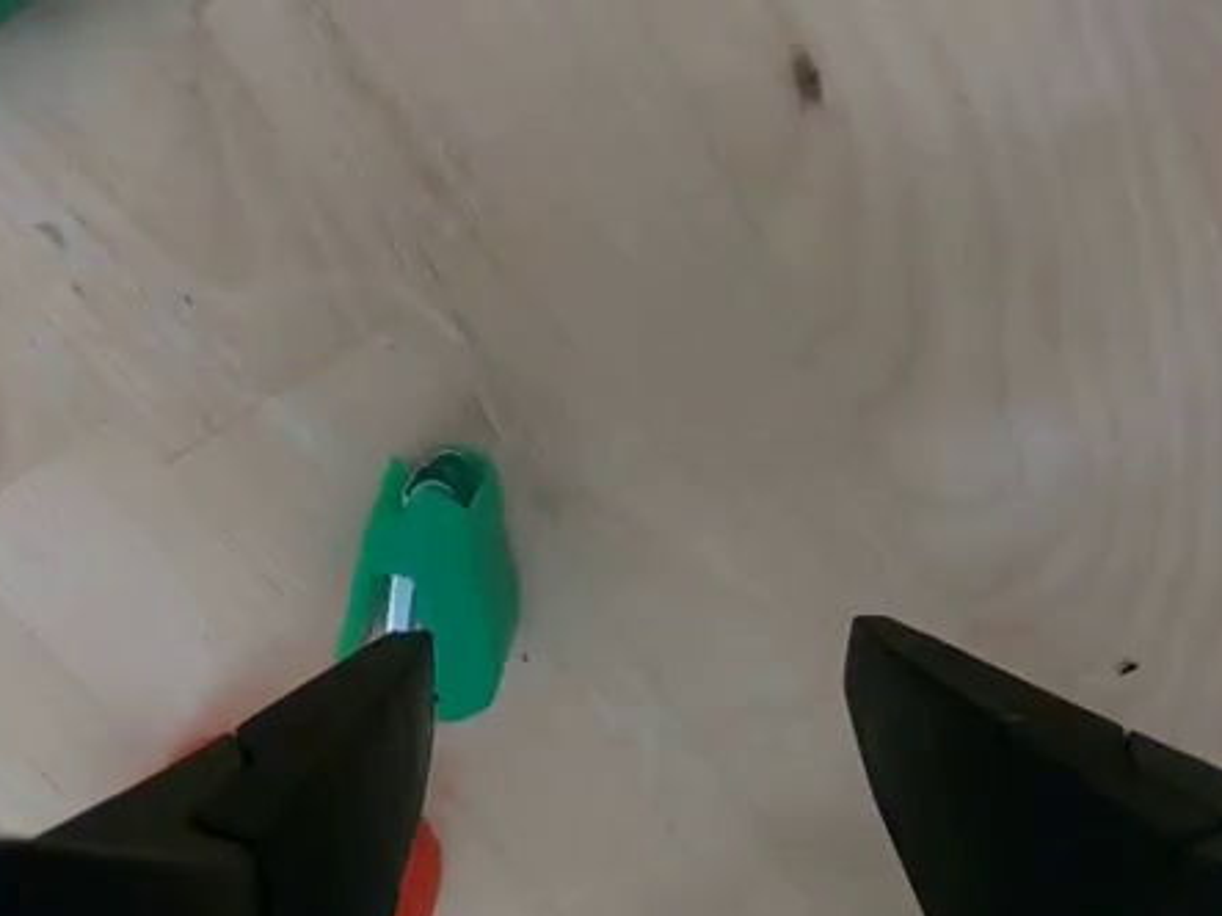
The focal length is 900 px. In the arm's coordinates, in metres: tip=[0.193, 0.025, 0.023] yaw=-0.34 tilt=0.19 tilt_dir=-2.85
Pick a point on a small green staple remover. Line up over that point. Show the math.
Small green staple remover: pixel (431, 583)
Where the gripper would land: (651, 531)
Offset right in the picture ≈ -0.029 m
Offset up in the picture ≈ 0.000 m
Picture right, in the arm's axes = (cos(yaw), sin(yaw)) = (cos(-0.34), sin(-0.34)) = (0.943, -0.333)
Picture up, in the arm's axes = (-sin(yaw), cos(yaw)) = (0.333, 0.943)
Move = offset right × picture right + offset up × picture up = -0.029 × (0.943, -0.333) + 0.000 × (0.333, 0.943) = (-0.027, 0.010) m
Goal = tip + move = (0.193, 0.025) + (-0.027, 0.010) = (0.166, 0.035) m
Length of the move = √((-0.027)² + 0.010²) = 0.029 m
Lined up to begin with (within 0.02 m)? 0.029 ≥ 0.02, so no
